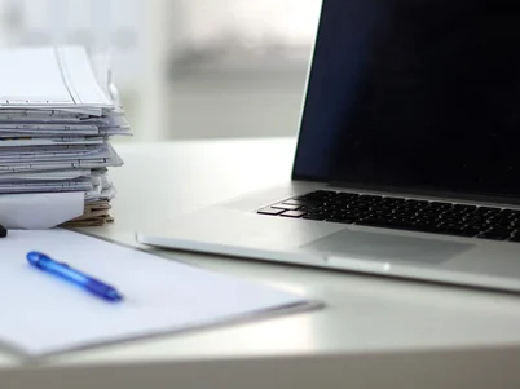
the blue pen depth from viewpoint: 4 feet
